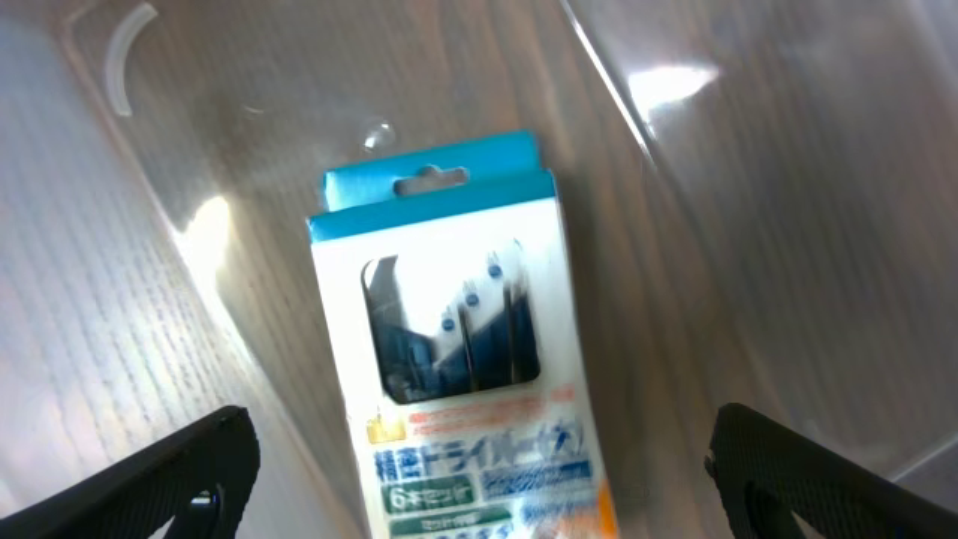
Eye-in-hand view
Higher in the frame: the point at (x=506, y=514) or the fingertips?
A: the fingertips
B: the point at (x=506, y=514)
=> A
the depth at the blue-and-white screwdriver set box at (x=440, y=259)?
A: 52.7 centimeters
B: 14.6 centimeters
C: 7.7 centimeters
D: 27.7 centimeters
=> B
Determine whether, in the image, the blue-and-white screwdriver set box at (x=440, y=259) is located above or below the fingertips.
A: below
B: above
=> B
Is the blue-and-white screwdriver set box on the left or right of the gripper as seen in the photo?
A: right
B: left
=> B
